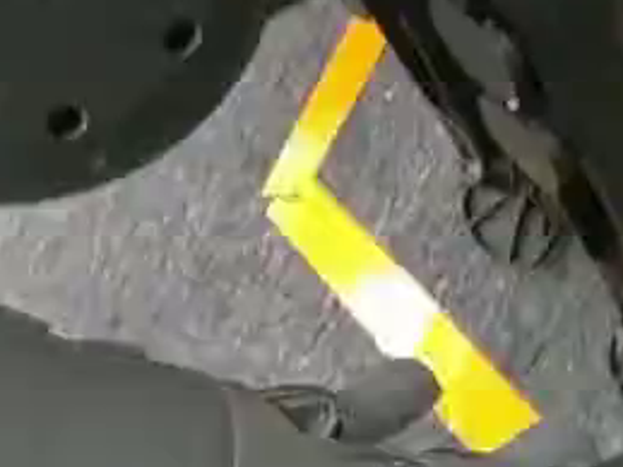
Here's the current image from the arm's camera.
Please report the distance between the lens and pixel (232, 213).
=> About 49.1 inches.
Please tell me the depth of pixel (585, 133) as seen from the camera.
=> About 19.4 inches.
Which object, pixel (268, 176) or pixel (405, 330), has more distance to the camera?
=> Pixel (268, 176).
